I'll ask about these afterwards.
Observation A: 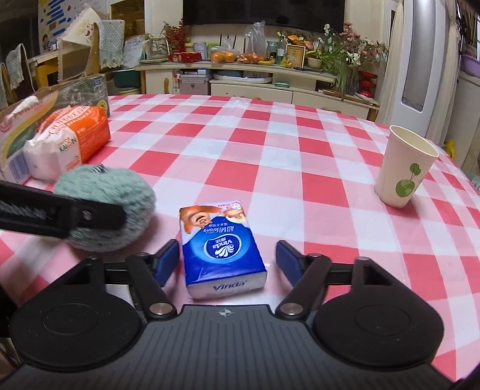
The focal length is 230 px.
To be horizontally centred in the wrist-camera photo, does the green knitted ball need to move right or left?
Right.

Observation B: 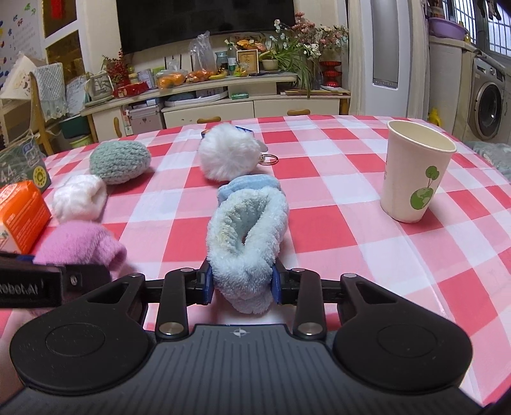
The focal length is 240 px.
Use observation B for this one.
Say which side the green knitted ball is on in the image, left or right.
Left.

